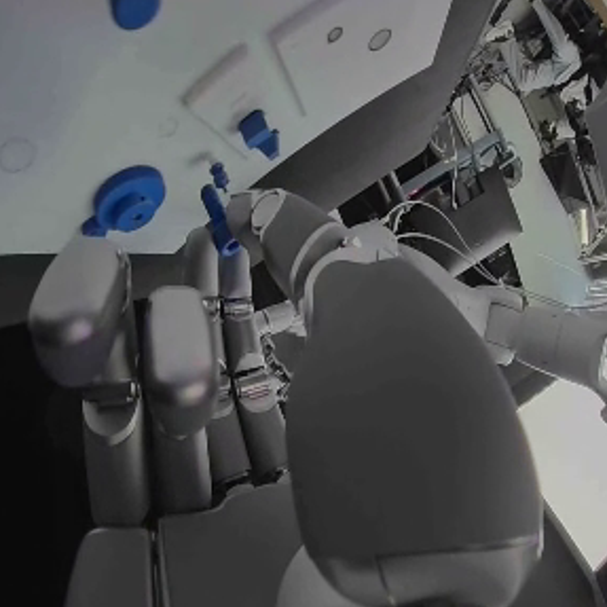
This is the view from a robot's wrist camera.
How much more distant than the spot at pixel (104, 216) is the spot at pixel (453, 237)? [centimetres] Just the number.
119.5
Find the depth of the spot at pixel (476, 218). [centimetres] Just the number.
131.8
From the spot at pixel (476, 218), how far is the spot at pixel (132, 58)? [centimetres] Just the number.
159.2
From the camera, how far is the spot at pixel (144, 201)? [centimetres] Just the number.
20.1
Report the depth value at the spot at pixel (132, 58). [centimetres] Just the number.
10.8
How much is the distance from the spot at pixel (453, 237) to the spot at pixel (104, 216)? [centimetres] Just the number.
154.7
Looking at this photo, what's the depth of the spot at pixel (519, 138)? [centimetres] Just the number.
231.2
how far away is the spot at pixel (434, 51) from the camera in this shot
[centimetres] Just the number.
25.3
